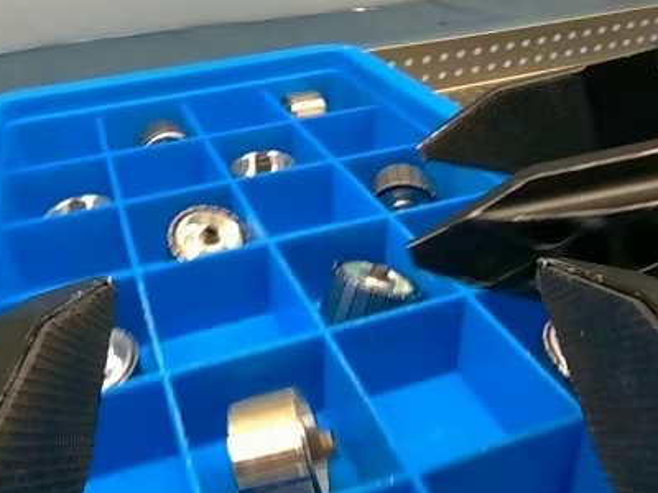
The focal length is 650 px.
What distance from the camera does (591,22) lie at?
58.3cm

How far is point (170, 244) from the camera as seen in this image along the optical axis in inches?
10.30

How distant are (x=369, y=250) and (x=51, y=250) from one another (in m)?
0.133

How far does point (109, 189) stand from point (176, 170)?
1.37 inches

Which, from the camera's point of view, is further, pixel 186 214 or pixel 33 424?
pixel 186 214

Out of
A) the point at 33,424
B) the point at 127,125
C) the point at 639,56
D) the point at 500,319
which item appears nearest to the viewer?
the point at 33,424

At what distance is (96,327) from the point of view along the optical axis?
93mm

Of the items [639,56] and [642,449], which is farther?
[639,56]

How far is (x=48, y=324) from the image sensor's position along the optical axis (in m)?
0.078

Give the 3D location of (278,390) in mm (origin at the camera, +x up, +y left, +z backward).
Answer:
(-46, 16, -211)

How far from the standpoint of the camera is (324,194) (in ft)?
1.016

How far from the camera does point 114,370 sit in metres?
0.206

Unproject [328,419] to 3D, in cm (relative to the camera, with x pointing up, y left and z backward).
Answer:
(-5.7, 0.1, -21.9)

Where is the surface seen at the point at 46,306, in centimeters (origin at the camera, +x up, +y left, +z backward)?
(-0.8, 3.7, -8.3)

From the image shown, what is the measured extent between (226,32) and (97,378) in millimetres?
587

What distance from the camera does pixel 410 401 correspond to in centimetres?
22.8

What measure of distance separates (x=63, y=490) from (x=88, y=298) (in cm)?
2.6

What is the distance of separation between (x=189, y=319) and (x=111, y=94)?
0.532ft

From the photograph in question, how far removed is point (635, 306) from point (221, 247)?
0.650 feet

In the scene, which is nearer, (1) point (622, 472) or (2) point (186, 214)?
(1) point (622, 472)

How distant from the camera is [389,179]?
29.7 cm

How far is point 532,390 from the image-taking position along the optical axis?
0.648 feet

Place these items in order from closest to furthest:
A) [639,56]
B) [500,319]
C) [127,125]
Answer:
[639,56] → [500,319] → [127,125]
